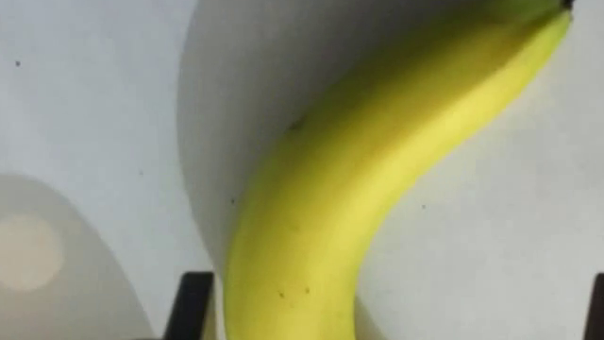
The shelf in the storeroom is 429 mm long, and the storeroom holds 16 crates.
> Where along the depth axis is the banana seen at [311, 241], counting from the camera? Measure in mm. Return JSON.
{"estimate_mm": 203}
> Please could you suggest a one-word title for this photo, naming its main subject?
Banana
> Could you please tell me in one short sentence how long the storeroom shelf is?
The storeroom shelf is 429 mm long.
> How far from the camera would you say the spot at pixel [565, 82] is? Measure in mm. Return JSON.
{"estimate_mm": 218}
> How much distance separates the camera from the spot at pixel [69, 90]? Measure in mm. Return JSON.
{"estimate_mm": 234}
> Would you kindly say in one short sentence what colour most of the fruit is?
Most of the fruit is yellow.
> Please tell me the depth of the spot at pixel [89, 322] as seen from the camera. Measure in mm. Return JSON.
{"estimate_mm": 255}
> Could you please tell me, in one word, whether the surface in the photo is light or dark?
Light
